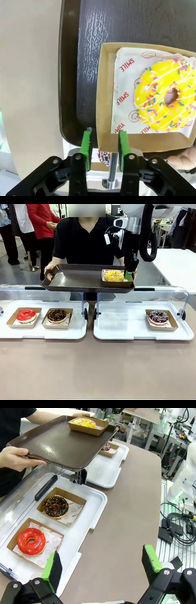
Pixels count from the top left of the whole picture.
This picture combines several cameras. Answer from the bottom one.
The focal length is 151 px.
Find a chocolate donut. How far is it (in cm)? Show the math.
Pixel: (55, 506)
Endpoints: (42, 510), (67, 502)
Size in pixels = sqrt((67 - 42)^2 + (510 - 502)^2) = 26 px
Real size ≈ 9.2 cm
Distance from the camera = focal length * real size / size in pixels = 151 * 9.2 / 26 = 53.4 cm
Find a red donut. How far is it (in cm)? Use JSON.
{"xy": [31, 540], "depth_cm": 44.7}
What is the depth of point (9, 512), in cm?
31.7
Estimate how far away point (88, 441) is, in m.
0.51
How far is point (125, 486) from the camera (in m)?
0.70
